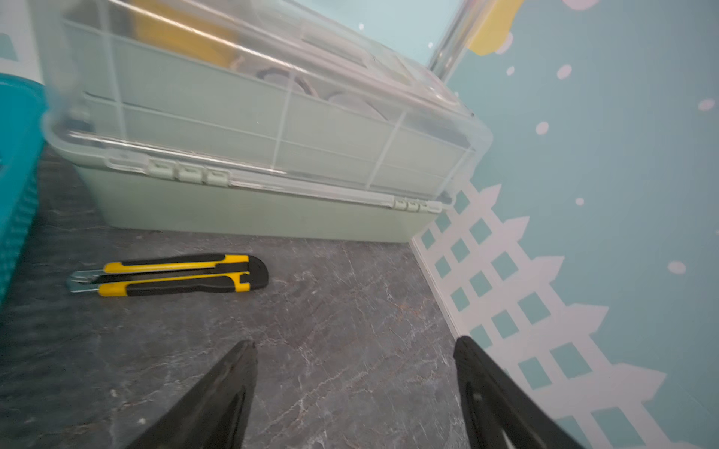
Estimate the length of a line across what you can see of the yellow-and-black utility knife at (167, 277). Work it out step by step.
Physical size ≈ 3.4 cm
Endpoints: (167, 257), (168, 293)
Size in pixels = √((168 - 167)² + (293 - 257)²) = 36 px
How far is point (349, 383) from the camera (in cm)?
26.5
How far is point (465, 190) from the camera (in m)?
0.444
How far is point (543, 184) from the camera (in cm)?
34.0
